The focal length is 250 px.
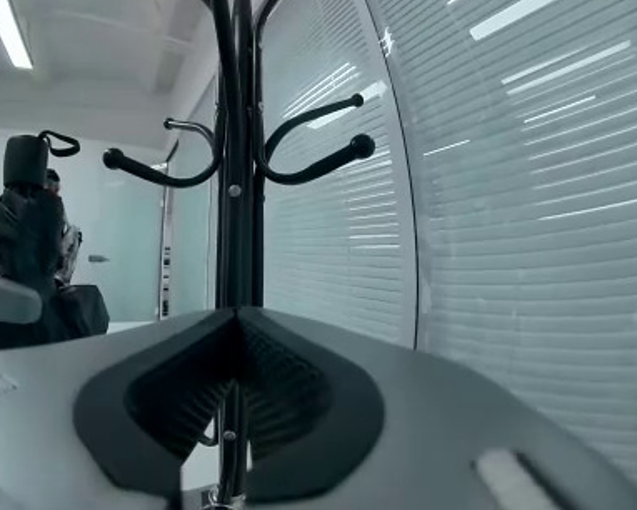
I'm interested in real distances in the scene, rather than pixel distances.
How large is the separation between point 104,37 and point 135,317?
3981mm

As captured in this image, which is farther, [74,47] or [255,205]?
[74,47]

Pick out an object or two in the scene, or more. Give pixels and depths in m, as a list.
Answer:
- coat rack [235, 184]: 0.273 m

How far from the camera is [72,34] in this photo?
1309 millimetres

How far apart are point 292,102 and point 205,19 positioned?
2.356 metres

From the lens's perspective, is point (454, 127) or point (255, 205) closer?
point (255, 205)

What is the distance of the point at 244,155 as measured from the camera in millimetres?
275

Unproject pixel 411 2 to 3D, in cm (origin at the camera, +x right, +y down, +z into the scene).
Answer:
(31.4, -65.2, 48.9)

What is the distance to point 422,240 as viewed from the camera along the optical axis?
2.001 ft

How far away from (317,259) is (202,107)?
191.1 centimetres

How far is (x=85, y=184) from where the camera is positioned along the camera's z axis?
247.6 centimetres

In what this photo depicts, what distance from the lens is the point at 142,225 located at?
10.025 feet

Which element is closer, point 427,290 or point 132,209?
point 427,290

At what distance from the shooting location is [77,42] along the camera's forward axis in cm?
145.9

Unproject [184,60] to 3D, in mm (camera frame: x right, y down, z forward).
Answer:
(-1734, -2646, 2427)

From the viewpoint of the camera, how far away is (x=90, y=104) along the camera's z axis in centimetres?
235.3

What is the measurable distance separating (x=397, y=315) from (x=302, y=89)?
0.853m

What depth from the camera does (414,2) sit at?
483 mm
